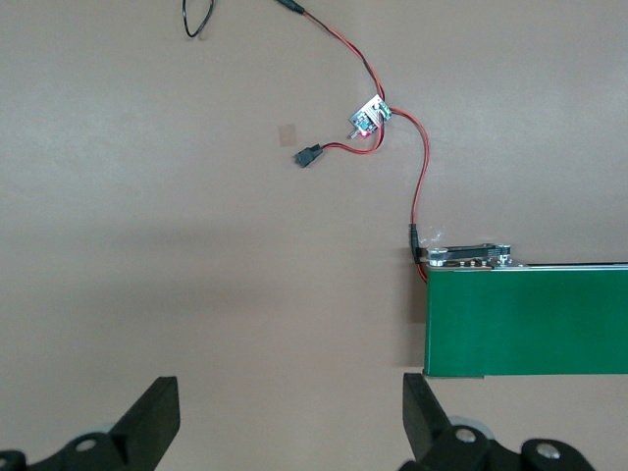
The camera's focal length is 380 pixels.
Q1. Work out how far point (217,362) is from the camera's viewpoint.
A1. roughly 595 millimetres

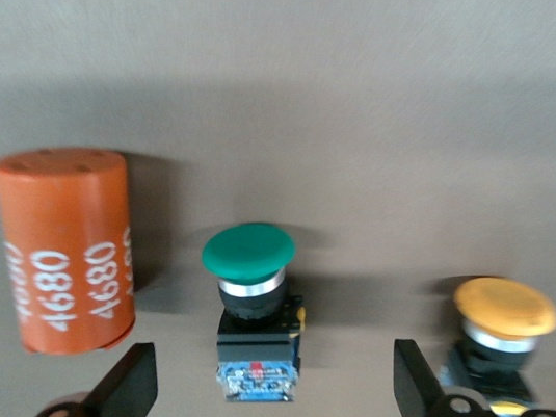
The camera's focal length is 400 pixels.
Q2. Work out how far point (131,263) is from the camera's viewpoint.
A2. roughly 184 millimetres

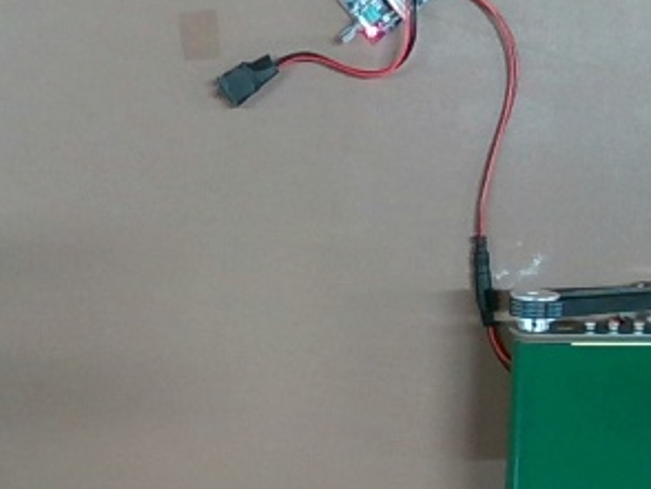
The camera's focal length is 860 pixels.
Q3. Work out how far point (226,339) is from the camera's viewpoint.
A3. roughly 564 millimetres

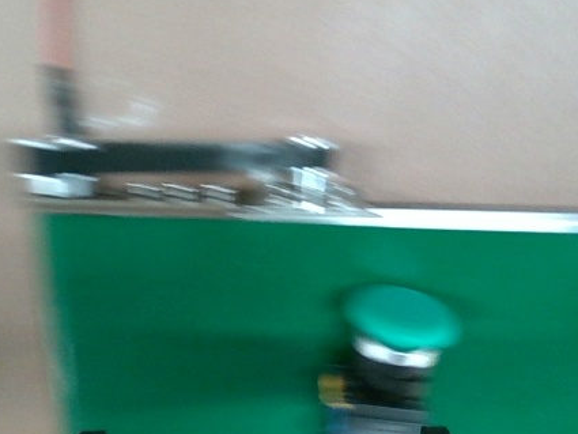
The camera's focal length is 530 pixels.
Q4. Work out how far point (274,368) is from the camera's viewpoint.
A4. roughly 222 millimetres

